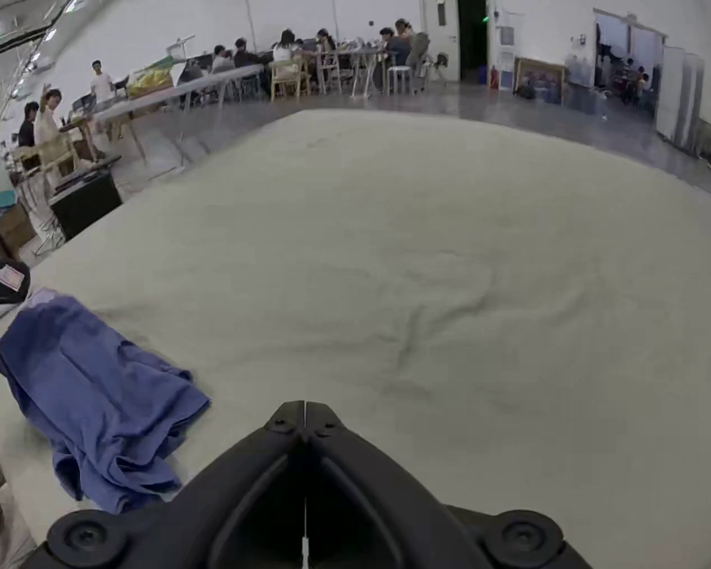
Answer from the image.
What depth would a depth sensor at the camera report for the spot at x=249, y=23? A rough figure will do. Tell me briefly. The depth is 239 inches.
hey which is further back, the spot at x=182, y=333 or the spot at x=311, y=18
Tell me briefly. Looks like the spot at x=311, y=18.
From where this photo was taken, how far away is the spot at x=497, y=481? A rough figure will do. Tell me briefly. Around 9 inches.
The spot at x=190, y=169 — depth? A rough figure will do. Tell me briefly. About 32 inches from the camera.
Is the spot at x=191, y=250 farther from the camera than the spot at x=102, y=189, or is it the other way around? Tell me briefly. The spot at x=102, y=189 is the more distant one.
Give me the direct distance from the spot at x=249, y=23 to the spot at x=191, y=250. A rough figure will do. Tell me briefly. approx 354 inches
